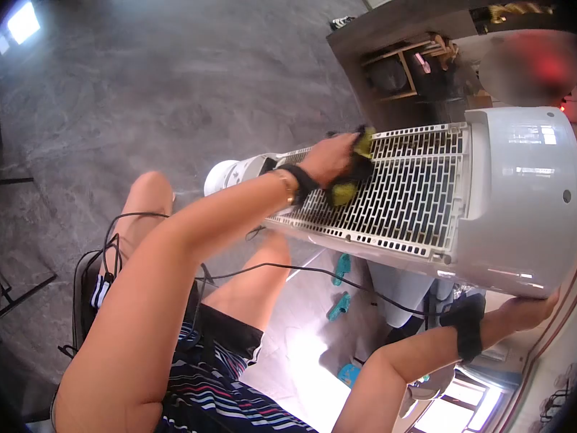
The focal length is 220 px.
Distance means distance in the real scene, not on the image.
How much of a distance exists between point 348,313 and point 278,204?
1.47 meters

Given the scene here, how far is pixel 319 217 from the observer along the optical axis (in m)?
0.40

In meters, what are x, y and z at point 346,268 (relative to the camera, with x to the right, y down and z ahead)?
(0.380, 0.345, 1.391)

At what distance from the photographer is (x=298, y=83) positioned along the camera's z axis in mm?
1088

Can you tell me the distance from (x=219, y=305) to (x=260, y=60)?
1127 mm

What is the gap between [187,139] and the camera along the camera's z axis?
83.6 cm

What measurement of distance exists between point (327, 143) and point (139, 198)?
16.05 inches

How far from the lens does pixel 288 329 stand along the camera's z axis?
1.24 meters

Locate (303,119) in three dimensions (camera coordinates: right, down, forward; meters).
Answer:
(0.084, -0.529, 1.129)

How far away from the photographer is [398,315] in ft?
4.45

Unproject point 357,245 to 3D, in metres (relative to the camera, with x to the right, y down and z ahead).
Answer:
(0.100, 0.042, 0.309)

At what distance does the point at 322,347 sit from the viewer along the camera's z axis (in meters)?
1.42

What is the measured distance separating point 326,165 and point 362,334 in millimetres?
1764

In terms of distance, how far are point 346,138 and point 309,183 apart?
10.8 cm

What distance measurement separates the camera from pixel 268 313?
522 mm

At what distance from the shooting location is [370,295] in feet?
5.13

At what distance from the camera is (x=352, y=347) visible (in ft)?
5.14

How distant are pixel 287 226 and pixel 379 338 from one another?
1.89 m
